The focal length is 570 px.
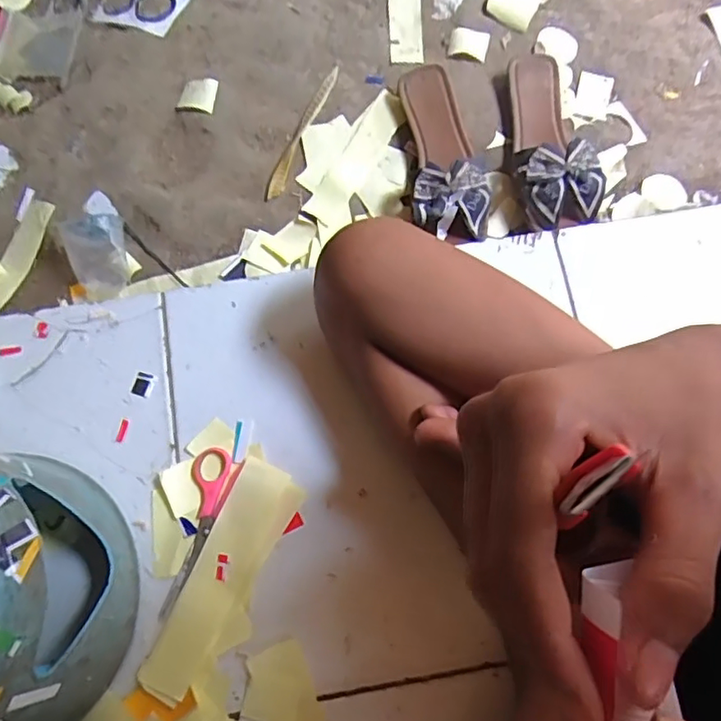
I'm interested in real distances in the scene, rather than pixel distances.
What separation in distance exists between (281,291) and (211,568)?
0.270 m

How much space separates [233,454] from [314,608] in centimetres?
15.7

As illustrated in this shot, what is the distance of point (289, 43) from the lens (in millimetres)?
803

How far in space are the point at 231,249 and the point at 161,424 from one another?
0.262m

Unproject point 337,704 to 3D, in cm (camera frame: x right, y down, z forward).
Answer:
(-2.0, 29.1, 45.3)

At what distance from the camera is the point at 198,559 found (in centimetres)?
49.9

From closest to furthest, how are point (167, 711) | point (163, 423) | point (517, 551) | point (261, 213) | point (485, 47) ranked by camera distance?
1. point (517, 551)
2. point (167, 711)
3. point (163, 423)
4. point (261, 213)
5. point (485, 47)

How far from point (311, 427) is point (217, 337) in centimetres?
13.0

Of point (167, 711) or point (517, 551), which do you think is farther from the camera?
point (167, 711)

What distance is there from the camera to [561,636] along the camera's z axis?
0.138 metres

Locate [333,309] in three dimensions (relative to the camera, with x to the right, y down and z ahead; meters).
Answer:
(-0.021, -0.039, 0.479)

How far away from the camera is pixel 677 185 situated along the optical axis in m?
0.691

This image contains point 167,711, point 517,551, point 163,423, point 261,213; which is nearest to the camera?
point 517,551

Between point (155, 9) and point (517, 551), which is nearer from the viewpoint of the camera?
point (517, 551)

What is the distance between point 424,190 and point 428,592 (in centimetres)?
43.6

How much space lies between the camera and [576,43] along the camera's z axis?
0.771m

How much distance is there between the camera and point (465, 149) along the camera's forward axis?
0.743 meters

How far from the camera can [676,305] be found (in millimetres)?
601

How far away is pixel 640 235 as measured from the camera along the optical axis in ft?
1.937

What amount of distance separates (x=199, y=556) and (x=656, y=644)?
43.6cm

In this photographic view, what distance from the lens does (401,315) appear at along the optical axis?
439mm

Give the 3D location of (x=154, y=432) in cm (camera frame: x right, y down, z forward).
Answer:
(-19.1, 7.0, 54.2)

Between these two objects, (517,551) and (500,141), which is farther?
(500,141)
